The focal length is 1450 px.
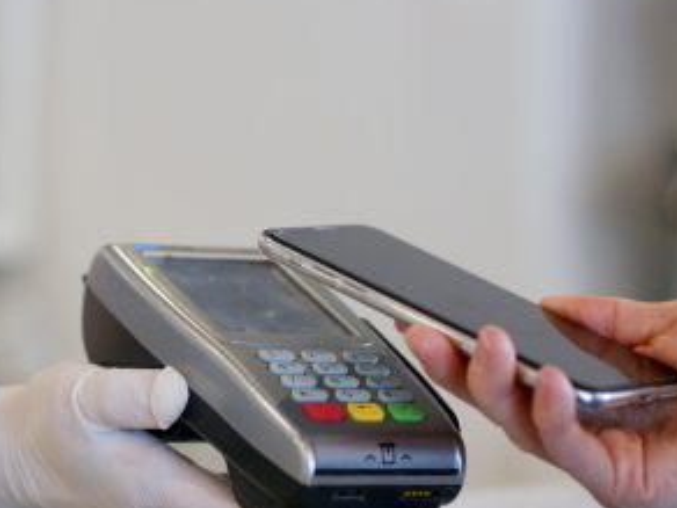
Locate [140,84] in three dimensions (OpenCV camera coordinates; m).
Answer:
(-0.33, -0.28, 2.39)

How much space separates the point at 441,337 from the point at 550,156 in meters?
1.93

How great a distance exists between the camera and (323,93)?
2484 mm

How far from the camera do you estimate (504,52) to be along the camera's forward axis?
2471 mm

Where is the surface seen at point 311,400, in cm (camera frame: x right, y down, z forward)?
(-1, 6, 57)

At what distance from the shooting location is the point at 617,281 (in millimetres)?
2667

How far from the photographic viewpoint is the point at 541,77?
250cm

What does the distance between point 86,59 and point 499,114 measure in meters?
0.69

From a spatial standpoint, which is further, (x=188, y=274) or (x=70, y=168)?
(x=70, y=168)

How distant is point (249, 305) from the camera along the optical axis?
2.17 ft

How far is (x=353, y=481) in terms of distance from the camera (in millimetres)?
544

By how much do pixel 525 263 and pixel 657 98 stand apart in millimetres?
520

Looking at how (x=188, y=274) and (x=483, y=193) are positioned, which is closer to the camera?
(x=188, y=274)

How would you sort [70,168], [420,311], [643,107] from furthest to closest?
[643,107] → [70,168] → [420,311]

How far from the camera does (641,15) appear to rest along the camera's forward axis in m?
2.74

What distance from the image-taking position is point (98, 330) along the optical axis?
0.67 meters

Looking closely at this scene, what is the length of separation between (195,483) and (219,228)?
72.3 inches

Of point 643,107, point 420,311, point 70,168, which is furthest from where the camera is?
point 643,107

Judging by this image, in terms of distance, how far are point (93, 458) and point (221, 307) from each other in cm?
9

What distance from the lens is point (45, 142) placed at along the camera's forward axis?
2291 mm

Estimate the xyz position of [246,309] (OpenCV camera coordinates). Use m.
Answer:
(-0.04, 0.03, 0.65)

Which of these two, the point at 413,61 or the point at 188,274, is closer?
the point at 188,274

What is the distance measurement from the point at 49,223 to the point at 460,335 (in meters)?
1.79
